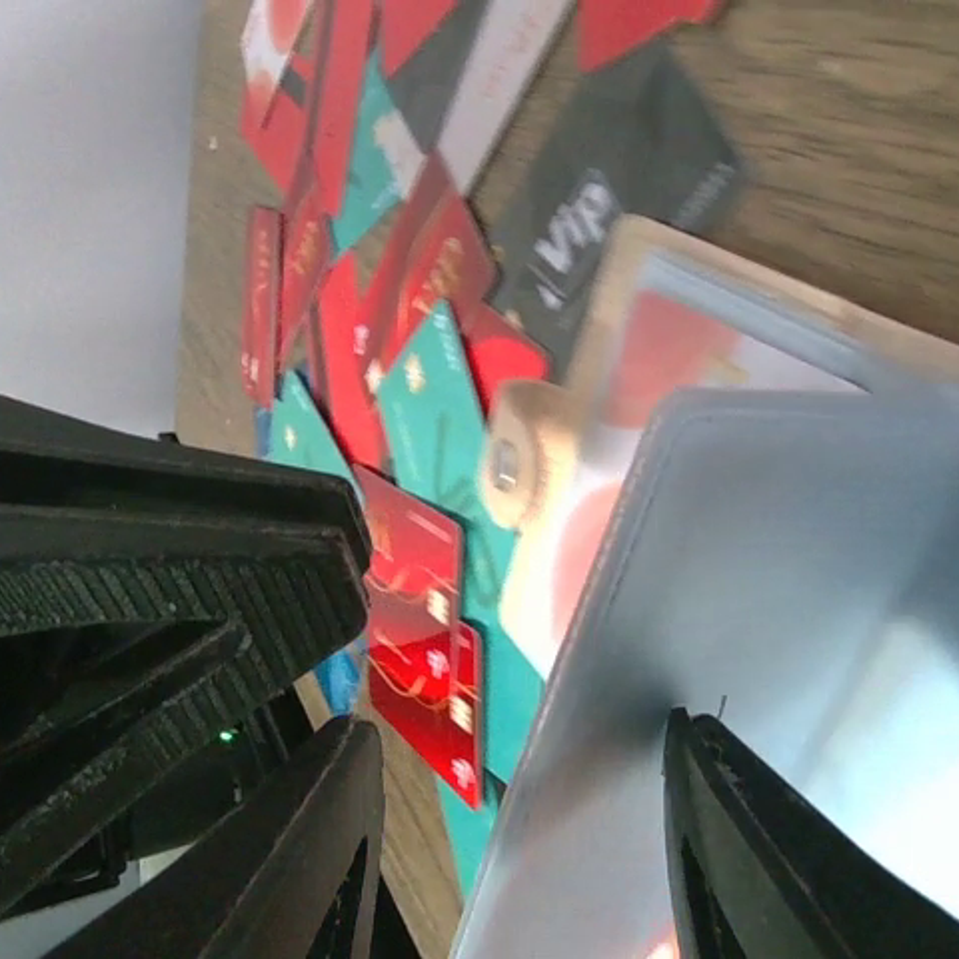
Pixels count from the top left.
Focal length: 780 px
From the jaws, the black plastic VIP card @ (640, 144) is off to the right as seen in the photo.
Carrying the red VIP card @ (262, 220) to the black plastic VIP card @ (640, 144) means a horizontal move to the right in the frame.
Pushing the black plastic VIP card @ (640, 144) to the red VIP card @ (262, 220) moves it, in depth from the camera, farther
